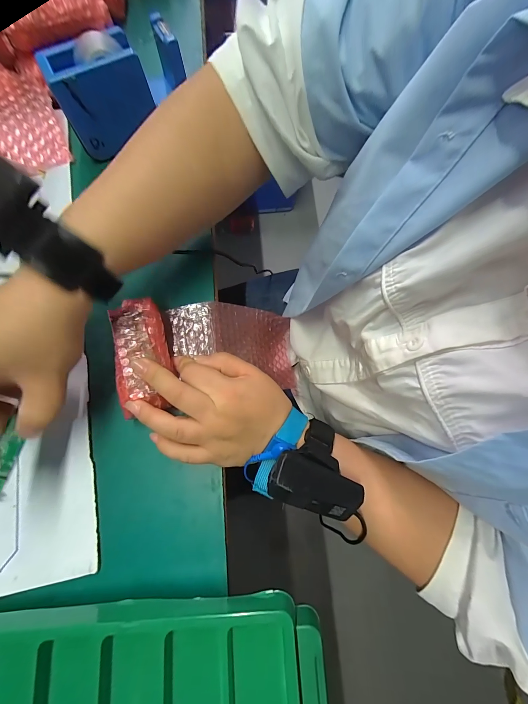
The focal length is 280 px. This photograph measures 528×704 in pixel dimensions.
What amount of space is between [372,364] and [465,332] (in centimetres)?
6.3

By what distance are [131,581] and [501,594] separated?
276 millimetres

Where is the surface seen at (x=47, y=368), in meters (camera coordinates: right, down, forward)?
(-0.144, 0.011, 0.187)

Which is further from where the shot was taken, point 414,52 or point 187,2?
point 187,2

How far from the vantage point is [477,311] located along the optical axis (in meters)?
0.172

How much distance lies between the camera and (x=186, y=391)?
0.220 m

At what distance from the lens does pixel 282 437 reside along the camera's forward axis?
24.8cm

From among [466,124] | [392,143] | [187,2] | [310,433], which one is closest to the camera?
[466,124]

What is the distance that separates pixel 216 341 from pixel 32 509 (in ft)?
0.683

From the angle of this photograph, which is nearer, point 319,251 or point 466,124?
point 466,124

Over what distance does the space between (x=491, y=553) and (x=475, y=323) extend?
16.7 centimetres

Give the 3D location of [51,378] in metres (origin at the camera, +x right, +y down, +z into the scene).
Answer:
(-0.144, 0.018, 0.190)

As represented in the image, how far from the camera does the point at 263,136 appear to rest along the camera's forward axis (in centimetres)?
21.5

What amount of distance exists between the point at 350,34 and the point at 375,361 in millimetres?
200

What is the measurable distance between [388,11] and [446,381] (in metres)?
0.205

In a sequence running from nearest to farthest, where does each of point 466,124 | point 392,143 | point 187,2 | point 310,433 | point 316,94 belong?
point 466,124
point 392,143
point 316,94
point 310,433
point 187,2

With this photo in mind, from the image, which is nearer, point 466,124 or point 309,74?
point 466,124

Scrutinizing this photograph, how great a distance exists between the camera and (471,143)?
14.7 cm

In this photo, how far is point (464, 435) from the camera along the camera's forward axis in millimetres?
165

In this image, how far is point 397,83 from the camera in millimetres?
170

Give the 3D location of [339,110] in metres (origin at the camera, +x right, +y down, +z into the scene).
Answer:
(0.052, -0.167, 0.194)

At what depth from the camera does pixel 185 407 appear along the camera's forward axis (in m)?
0.218

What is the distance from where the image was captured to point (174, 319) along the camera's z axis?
0.279 metres
